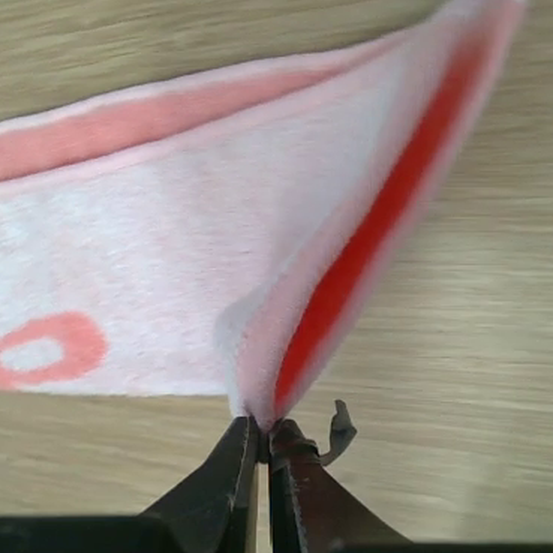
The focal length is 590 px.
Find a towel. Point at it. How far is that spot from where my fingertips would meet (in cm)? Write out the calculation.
Where the fingertips would meet: at (263, 427), depth ≈ 14.9 cm
Towel: at (188, 236), depth ≈ 24.1 cm
Ahead = object depth - fingertip depth = 24.1 - 14.9 = 9.2 cm
Right of the fingertips ≈ -3.3 cm
Down from the fingertips ≈ -6.7 cm
Straight-line distance = sqrt(ahead^2 + right^2 + down^2) = sqrt(9.2^2 + (-3.3)^2 + (-6.7)^2) = 11.8 cm
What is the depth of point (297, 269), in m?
0.228
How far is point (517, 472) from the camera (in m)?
0.240
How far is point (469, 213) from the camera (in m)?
0.196
